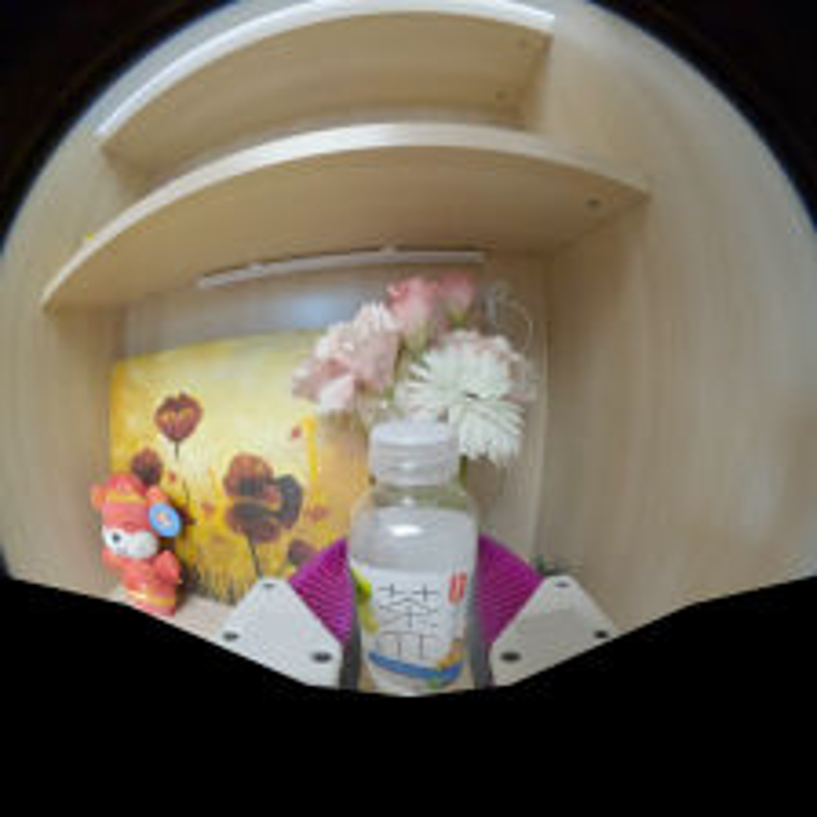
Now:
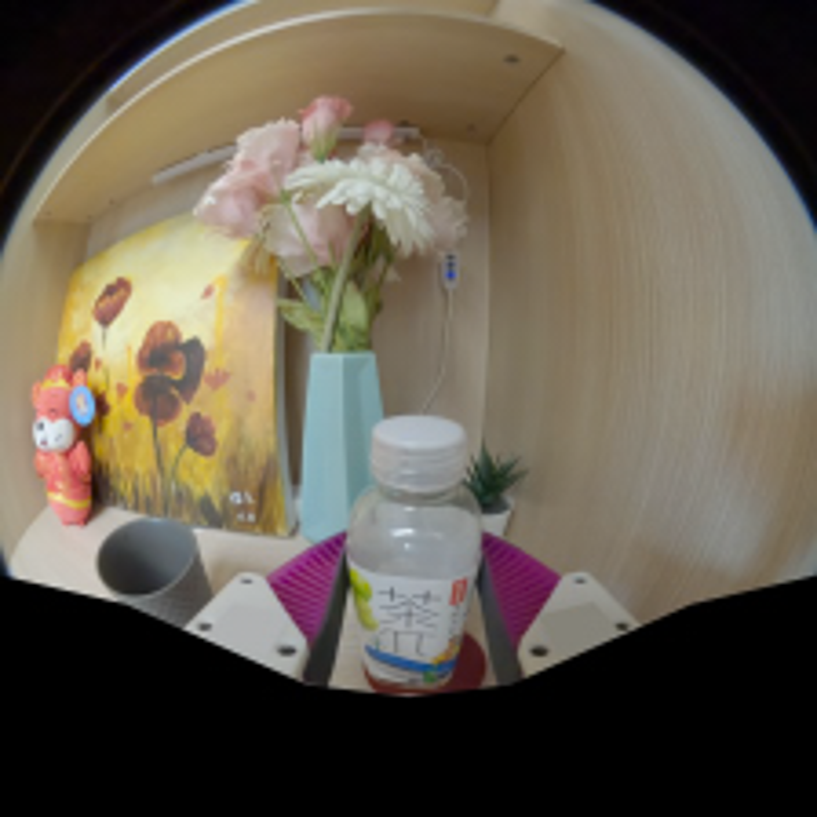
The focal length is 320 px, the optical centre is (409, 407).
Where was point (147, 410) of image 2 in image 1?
[242, 531]
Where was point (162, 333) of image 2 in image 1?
[250, 466]
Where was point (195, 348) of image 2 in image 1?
[290, 485]
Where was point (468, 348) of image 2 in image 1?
[527, 466]
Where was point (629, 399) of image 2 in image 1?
[645, 561]
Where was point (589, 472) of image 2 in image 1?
[614, 592]
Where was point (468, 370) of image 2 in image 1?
[526, 484]
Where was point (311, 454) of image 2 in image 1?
hidden
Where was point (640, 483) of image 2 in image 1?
[642, 609]
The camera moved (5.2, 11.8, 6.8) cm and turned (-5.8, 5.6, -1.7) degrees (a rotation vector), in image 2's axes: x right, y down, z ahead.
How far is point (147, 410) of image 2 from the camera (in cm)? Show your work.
Same point in image 1: (242, 531)
Lens distortion: too large to triangulate
Depth ≈ 28.4 cm
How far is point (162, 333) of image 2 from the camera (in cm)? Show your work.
Same point in image 1: (250, 466)
Lens distortion: too large to triangulate
Depth ≈ 28.2 cm
